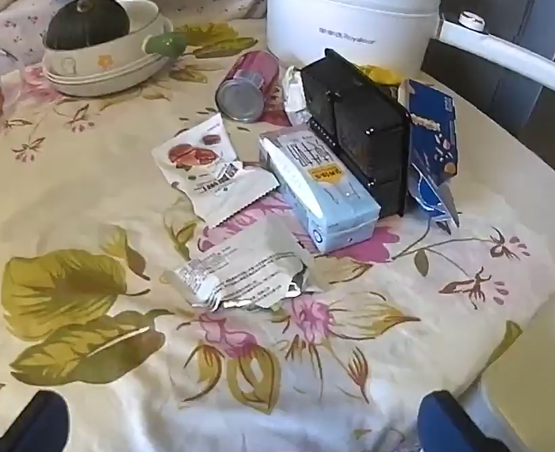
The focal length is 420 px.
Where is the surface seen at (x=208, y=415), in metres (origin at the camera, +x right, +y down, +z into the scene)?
(-0.041, 0.113, 0.227)

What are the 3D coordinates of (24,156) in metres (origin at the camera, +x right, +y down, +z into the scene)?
(-0.280, -0.087, 0.401)

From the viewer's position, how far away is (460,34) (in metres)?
0.467

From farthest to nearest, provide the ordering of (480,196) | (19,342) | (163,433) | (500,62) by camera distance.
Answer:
(500,62)
(480,196)
(19,342)
(163,433)

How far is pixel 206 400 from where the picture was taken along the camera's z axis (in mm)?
234

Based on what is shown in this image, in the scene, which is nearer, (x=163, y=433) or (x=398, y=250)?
(x=163, y=433)

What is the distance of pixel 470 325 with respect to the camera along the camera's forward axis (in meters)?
0.270

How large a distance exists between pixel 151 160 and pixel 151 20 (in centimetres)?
20.6

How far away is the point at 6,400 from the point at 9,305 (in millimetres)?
80

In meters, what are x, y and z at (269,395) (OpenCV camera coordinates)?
(-0.004, 0.102, 0.238)

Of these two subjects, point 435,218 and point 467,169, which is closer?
point 435,218

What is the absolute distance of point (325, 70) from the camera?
31.8cm

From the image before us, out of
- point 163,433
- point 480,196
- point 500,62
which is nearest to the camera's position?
point 163,433

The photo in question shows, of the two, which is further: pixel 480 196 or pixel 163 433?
pixel 480 196

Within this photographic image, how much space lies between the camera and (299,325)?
0.272 m

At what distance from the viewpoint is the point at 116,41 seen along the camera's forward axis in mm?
406

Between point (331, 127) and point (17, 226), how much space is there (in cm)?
29.0

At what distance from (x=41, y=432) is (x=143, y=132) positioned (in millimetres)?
389

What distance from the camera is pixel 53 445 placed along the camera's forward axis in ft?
0.272

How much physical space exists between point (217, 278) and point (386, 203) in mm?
146

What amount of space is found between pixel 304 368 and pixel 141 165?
0.828 ft

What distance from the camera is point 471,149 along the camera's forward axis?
0.431m

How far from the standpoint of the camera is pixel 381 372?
247 millimetres
